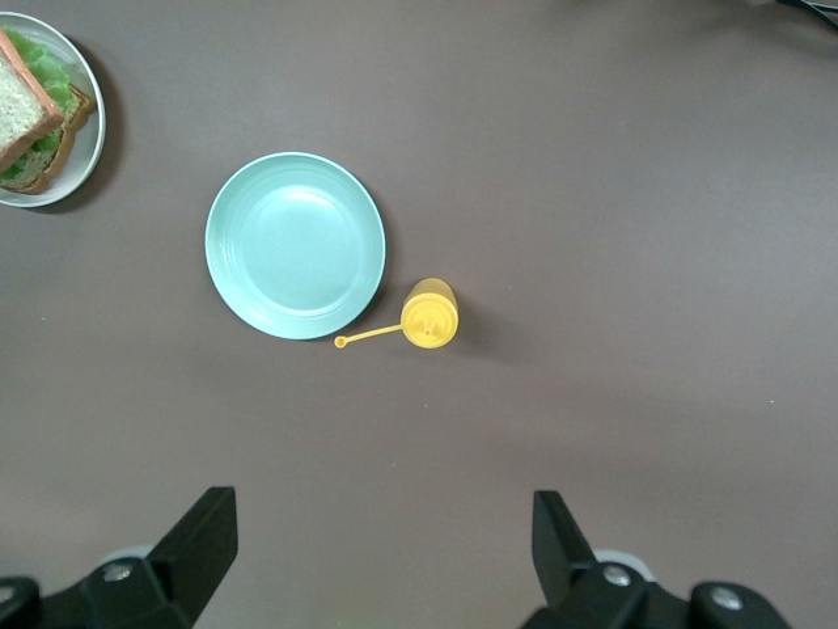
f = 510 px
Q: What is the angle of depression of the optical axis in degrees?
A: 80
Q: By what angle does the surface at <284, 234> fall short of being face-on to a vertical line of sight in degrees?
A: 1
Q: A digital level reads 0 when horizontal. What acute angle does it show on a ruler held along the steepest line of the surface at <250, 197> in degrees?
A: 22
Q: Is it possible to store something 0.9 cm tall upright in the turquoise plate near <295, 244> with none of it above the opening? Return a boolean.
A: True
